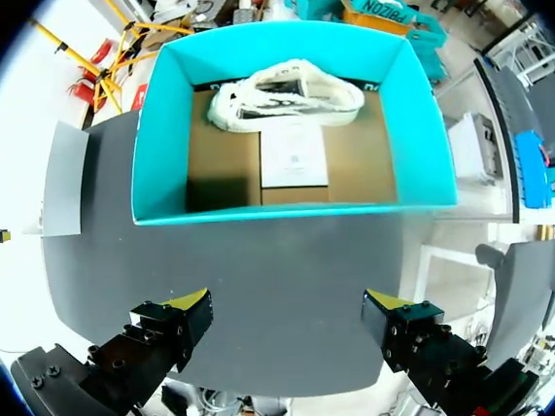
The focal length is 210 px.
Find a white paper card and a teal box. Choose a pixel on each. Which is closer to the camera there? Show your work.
White paper card: pixel (294, 156), depth ≈ 34.5 cm
Teal box: pixel (161, 136), depth ≈ 24.3 cm
Depths: 24.3 < 34.5
Closer: teal box
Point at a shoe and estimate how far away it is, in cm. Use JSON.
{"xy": [285, 95], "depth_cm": 24.1}
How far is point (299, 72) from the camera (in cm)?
25.8
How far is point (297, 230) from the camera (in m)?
0.35
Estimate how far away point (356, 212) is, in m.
0.20
